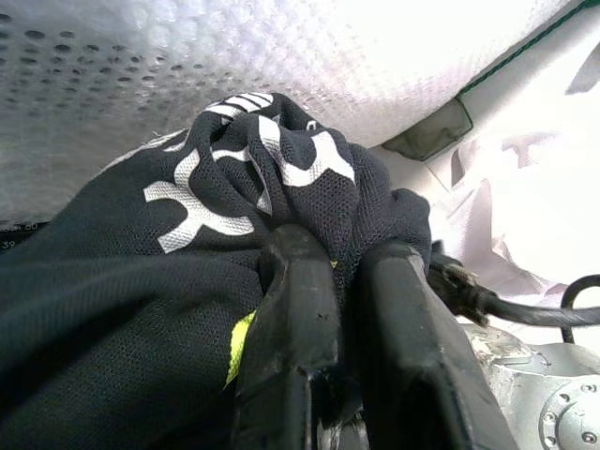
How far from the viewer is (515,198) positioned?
35.0 cm

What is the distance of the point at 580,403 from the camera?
173 mm

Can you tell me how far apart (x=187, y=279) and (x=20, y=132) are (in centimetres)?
12.0

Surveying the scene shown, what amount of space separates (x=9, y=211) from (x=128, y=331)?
0.589 feet

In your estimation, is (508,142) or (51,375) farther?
(508,142)

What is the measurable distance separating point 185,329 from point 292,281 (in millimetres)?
25

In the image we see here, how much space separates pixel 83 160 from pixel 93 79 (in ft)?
0.199

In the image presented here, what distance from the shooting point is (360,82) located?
22.0 cm

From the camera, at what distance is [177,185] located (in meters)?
0.101

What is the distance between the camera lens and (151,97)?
157mm

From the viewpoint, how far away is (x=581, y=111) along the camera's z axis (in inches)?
15.03

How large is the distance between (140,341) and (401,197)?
0.223ft

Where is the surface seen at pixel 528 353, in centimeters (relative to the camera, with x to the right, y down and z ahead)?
(11.2, 6.5, 19.0)

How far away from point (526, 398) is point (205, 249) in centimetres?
17.1

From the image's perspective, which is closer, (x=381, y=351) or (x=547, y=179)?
(x=381, y=351)

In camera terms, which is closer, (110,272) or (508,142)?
(110,272)

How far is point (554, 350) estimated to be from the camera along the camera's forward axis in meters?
0.200

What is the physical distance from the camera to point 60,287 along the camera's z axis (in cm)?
7.4

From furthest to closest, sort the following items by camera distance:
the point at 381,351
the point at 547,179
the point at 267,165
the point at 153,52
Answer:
the point at 547,179, the point at 153,52, the point at 267,165, the point at 381,351

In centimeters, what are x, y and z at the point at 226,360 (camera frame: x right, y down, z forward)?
(-1.5, 2.7, 7.5)

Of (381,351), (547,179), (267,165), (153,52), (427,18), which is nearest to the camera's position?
(381,351)

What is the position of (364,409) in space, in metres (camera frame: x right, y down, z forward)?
(0.010, 0.032, 0.065)

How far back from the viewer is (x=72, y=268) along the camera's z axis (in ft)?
0.260
